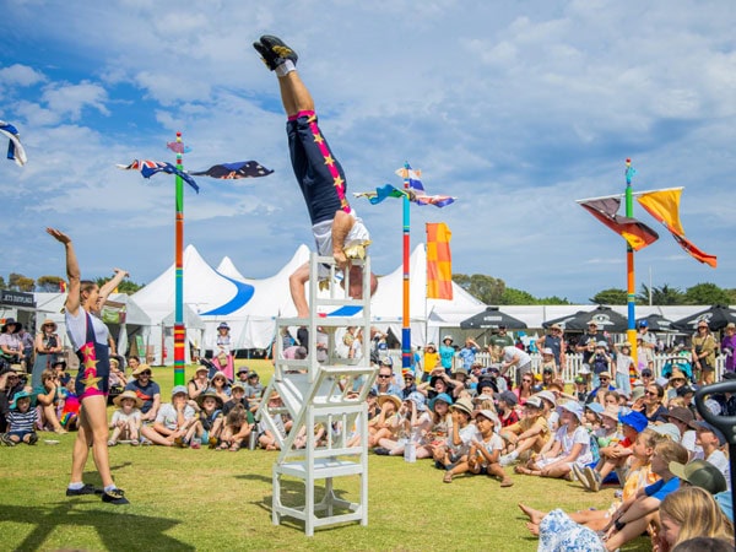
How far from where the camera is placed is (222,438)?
1009 cm

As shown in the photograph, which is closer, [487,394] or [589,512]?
[589,512]

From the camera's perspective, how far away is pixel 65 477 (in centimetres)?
741

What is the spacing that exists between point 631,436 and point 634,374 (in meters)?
8.49

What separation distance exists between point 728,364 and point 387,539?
477 inches

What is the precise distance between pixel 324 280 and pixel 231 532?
7.00ft

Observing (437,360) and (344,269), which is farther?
(437,360)

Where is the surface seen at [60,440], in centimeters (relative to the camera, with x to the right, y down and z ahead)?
(-447, 240, 1030)

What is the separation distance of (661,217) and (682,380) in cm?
521

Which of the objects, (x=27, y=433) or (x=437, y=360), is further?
(x=437, y=360)

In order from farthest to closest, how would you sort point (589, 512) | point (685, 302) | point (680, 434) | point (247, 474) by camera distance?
1. point (685, 302)
2. point (247, 474)
3. point (680, 434)
4. point (589, 512)

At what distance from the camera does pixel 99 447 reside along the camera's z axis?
5.95m

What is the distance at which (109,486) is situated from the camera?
607cm

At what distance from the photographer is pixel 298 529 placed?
5.66 meters

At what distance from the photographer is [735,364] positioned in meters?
14.5

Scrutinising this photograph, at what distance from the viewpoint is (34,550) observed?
474 cm

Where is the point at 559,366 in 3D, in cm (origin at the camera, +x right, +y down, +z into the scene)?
(475, 223, 1753)

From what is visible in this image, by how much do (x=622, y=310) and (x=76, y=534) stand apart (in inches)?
1045

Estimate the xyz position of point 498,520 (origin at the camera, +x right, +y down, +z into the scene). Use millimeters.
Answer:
(1094, 2050, 5930)

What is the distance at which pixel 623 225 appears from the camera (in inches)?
587

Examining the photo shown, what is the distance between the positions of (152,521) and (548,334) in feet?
42.4

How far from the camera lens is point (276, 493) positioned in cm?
582

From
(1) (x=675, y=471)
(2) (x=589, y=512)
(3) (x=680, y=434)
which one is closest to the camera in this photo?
(1) (x=675, y=471)
